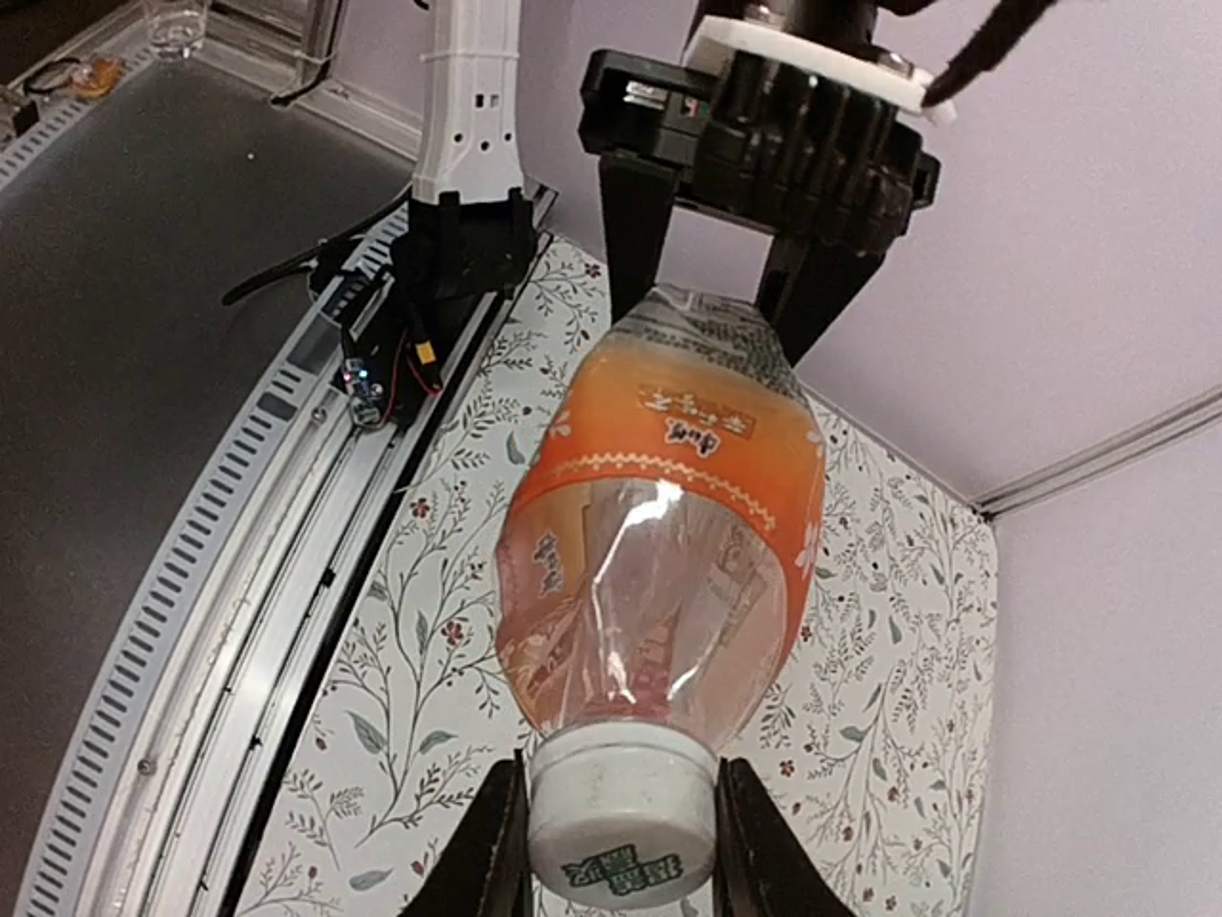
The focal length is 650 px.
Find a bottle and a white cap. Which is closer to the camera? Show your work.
Bottle: pixel (659, 535), depth ≈ 11.3 cm
White cap: pixel (621, 788), depth ≈ 8.0 cm
Compare the depths: 8.0 < 11.3
Closer: white cap
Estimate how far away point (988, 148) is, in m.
0.459
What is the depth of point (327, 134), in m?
0.536
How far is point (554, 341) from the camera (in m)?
0.568
